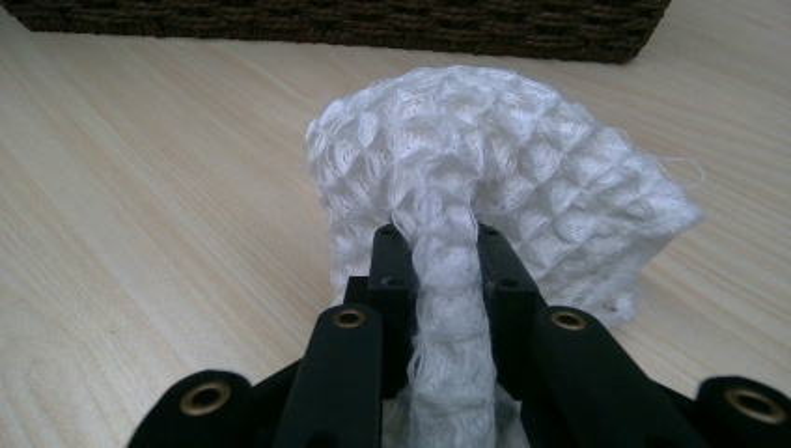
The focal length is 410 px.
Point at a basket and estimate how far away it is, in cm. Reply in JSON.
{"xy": [577, 30], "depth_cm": 22.4}
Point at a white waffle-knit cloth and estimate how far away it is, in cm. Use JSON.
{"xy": [457, 146], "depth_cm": 9.6}
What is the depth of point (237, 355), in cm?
14.5
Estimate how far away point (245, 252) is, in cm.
16.8
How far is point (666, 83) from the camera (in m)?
0.236
